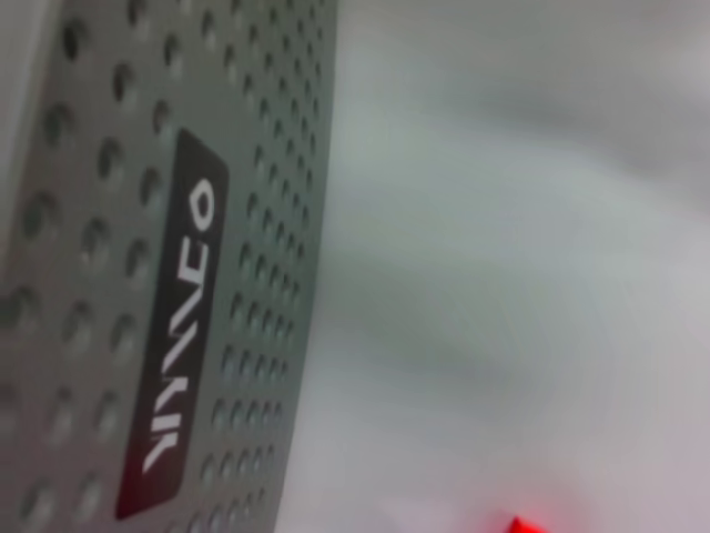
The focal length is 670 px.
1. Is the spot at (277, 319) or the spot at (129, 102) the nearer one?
spot at (129, 102)
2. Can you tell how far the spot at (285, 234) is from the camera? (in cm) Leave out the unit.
16.1
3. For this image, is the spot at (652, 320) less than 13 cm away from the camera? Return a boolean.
False
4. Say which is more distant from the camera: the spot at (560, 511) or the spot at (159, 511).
spot at (560, 511)
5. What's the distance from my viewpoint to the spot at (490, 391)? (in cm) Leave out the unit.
19.7
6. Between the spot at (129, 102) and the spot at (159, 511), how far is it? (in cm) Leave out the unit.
6.4
